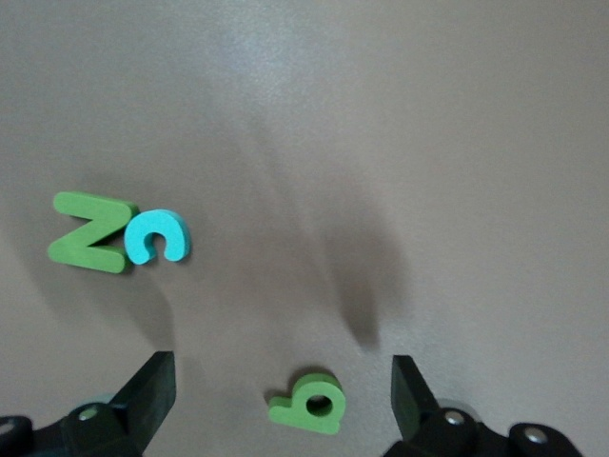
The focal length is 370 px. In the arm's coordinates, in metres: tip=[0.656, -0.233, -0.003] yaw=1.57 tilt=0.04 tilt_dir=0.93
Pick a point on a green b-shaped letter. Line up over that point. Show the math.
Green b-shaped letter: at (309, 405)
Where the gripper would land: (284, 368)
Error right in the picture ≈ 0.011 m
Error up in the picture ≈ -0.018 m
Picture right, in the arm's axes = (cos(yaw), sin(yaw)) = (cos(1.57), sin(1.57)) = (0.001, 1.000)
Picture up, in the arm's axes = (-sin(yaw), cos(yaw)) = (-1.000, 0.001)
Move = error right × picture right + error up × picture up = 0.011 × (0.001, 1.000) + (-0.018) × (-1.000, 0.001) = (0.018, 0.011) m
New position = tip + move = (0.656, -0.233) + (0.018, 0.011) = (0.674, -0.222) m
Length of the move = √(0.018² + 0.011²) = 0.021 m
Lined up already (within 0.02 m)? 0.021 ≥ 0.02, so no
